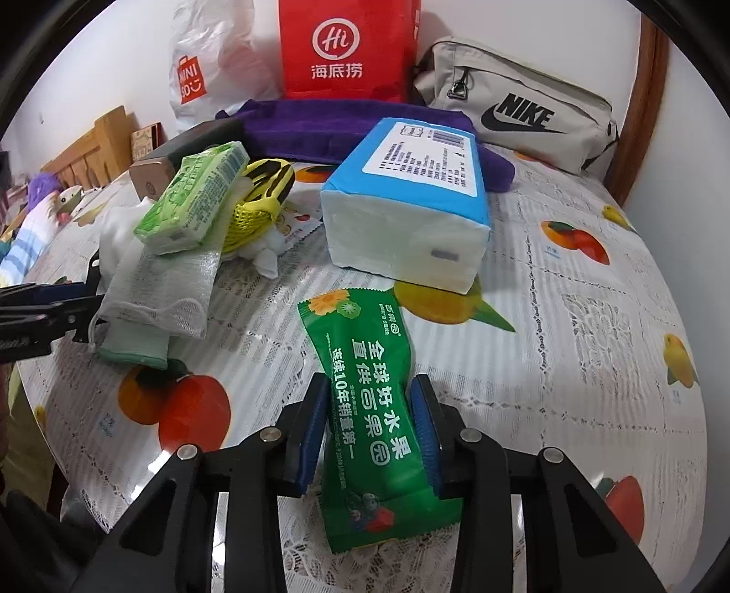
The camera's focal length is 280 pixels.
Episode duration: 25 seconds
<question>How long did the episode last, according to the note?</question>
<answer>25 seconds</answer>
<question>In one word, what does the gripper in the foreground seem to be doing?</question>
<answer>Grasping</answer>
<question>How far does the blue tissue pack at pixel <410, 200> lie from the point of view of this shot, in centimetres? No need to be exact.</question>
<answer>13</answer>
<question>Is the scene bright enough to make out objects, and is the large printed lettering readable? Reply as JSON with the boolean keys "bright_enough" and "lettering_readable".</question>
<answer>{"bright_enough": true, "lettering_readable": true}</answer>
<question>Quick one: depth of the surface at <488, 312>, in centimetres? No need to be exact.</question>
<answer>16</answer>
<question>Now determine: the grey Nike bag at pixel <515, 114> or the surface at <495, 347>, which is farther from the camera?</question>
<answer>grey Nike bag at pixel <515, 114></answer>
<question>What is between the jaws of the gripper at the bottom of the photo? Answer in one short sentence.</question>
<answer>A green packet with white Chinese writing is between the jaws.</answer>
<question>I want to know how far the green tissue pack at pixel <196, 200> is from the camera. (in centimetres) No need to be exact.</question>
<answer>11</answer>
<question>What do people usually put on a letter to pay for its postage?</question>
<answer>A postage stamp</answer>
